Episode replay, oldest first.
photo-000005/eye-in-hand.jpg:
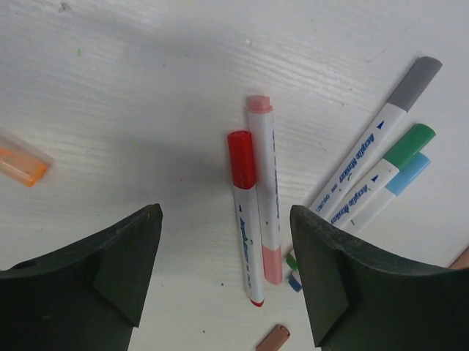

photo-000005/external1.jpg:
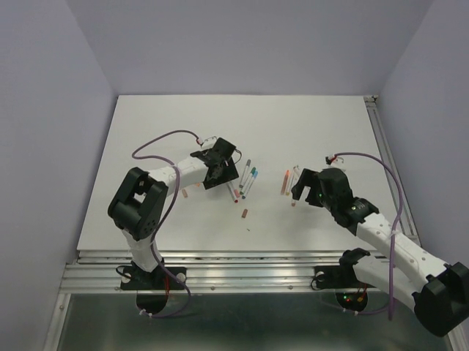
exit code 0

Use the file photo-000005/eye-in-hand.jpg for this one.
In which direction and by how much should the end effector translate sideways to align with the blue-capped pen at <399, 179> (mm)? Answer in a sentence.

The left/right displacement of the blue-capped pen at <399, 179> relative to the tool tip is 110 millimeters right.

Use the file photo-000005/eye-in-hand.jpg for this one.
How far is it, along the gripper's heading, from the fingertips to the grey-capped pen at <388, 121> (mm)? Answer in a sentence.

Only counting the approach direction, the grey-capped pen at <388, 121> is forward of the fingertip plane by 47 millimeters.

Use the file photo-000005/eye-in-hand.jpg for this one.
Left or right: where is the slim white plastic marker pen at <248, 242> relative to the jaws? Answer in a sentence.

With respect to the fingers, the slim white plastic marker pen at <248, 242> is located on the right.

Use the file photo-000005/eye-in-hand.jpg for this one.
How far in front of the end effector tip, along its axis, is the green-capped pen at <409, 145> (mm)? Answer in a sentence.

In the gripper's forward direction, the gap from the tips to the green-capped pen at <409, 145> measures 44 millimeters.

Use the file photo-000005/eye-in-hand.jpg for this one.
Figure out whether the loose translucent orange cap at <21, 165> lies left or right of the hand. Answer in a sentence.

To reach the loose translucent orange cap at <21, 165>, the hand has to go left.

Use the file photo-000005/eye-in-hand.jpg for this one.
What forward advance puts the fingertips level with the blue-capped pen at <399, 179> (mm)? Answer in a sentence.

Along the gripper's pointing direction, the blue-capped pen at <399, 179> lies ahead of the fingertips by 32 millimeters.

